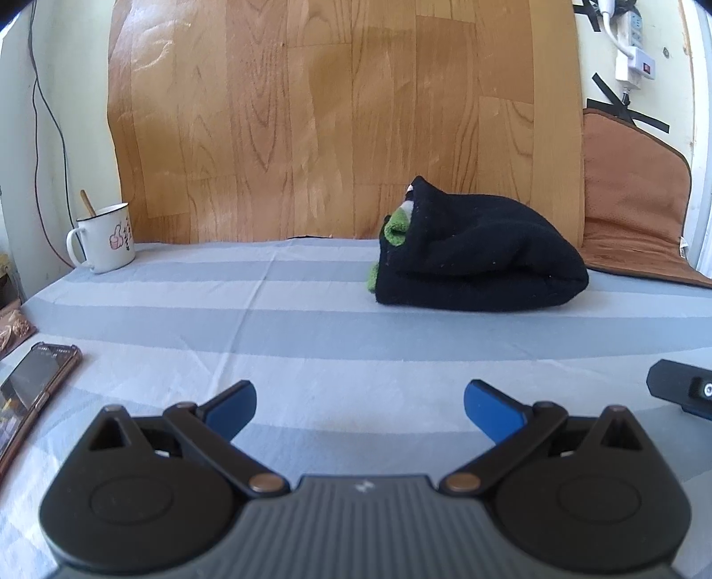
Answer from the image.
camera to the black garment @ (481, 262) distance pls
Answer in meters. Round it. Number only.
0.24

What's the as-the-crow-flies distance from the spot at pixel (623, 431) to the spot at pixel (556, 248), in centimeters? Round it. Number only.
20

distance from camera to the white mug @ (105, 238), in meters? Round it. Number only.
0.34

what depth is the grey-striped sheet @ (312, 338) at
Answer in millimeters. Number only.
234

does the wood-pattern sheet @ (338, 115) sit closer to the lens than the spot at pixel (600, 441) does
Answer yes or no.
No.

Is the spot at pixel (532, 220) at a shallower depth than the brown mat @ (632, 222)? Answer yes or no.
Yes.

